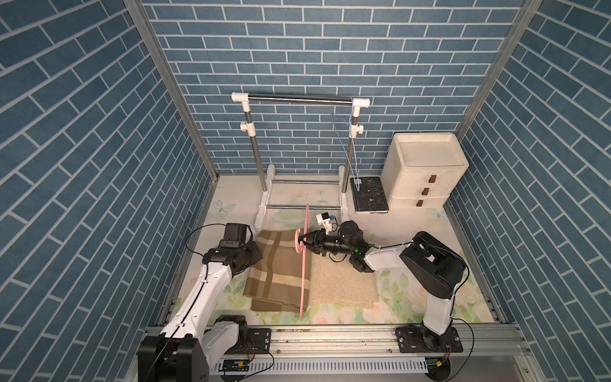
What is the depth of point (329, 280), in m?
0.861
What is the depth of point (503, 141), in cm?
83.5
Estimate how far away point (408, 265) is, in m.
0.538
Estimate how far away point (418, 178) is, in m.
0.955
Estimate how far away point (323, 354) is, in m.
0.733
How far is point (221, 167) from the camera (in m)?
1.241
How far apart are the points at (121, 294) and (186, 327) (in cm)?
41.7
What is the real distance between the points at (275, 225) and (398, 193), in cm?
56.4
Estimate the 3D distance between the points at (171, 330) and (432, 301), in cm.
56.1
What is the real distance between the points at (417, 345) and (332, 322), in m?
0.275
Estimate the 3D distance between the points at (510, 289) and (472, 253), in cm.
20.4
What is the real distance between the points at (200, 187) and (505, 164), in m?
1.276
